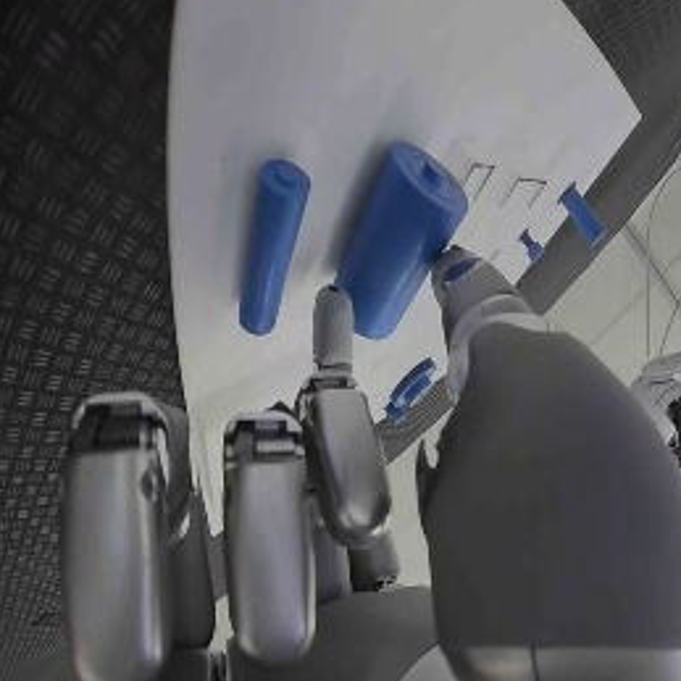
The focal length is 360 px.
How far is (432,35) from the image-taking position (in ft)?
0.297

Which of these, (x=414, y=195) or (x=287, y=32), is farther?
(x=414, y=195)

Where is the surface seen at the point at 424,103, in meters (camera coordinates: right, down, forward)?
(0.026, -0.065, 0.110)

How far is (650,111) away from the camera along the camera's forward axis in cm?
26.9

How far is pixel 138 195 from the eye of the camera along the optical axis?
0.269 ft

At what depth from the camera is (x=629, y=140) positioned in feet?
0.970

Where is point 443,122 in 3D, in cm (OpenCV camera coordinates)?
(3.6, -6.7, 12.2)

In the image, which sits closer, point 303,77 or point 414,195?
point 303,77

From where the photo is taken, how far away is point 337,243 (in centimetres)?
13.9

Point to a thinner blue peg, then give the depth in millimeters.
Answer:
(272,240), 96 millimeters

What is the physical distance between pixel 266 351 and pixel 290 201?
0.079 meters

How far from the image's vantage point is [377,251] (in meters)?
0.120

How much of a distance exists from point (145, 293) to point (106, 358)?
0.025 metres

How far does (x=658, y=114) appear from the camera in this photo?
296 millimetres

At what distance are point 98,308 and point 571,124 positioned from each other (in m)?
0.250

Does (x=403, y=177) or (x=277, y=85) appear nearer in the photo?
(x=277, y=85)

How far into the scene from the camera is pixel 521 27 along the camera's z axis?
0.337 feet
